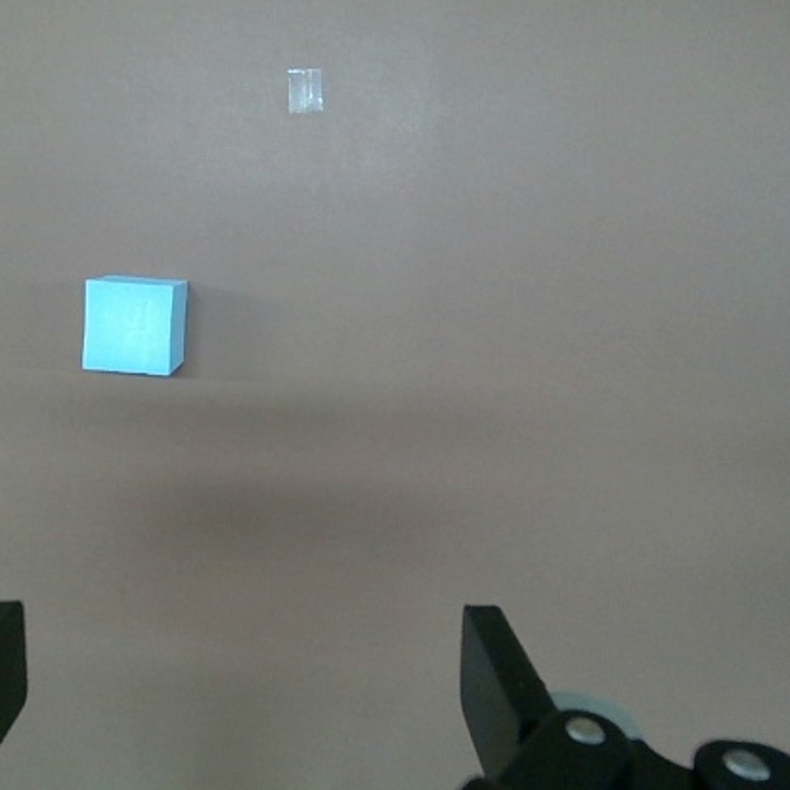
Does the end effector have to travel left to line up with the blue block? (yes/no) Yes
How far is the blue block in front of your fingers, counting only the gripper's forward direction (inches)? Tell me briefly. Around 13.2 in forward.
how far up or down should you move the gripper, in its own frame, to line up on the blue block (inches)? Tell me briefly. Go 1.6 in up.
